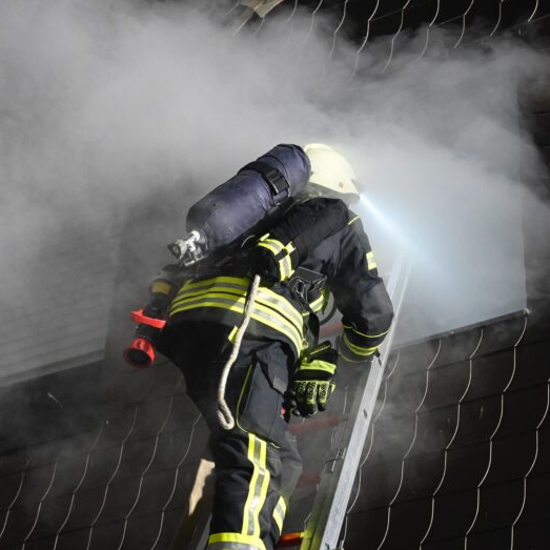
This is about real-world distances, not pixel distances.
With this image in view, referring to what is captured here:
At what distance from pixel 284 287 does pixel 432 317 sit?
2.27 metres

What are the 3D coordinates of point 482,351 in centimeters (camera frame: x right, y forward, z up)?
(83, 1003, -31)

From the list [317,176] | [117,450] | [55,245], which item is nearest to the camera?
[317,176]

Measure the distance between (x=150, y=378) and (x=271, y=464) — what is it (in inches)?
170

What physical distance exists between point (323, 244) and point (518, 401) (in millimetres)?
1271

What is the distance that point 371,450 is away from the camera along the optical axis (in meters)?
9.99

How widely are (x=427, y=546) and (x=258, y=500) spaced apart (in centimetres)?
157

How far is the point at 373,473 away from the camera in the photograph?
9851 millimetres

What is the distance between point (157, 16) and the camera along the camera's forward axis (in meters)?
14.0

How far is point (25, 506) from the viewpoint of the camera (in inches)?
476

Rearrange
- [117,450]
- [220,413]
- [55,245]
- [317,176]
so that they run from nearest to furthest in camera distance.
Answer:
[220,413] → [317,176] → [117,450] → [55,245]

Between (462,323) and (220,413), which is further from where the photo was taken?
(462,323)

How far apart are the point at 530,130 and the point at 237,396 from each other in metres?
3.33

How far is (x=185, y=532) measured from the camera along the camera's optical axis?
28.6 feet

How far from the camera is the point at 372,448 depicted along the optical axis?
32.8ft

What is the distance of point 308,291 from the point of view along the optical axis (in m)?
8.59

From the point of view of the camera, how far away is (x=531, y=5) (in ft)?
38.3

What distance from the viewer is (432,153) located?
1112 cm

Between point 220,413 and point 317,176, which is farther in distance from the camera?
point 317,176

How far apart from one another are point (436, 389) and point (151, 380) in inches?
97.8

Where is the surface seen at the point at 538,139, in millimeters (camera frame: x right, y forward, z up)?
(1148, 10862, 590)

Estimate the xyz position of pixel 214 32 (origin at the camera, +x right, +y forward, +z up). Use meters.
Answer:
(-0.34, 13.89, 1.35)
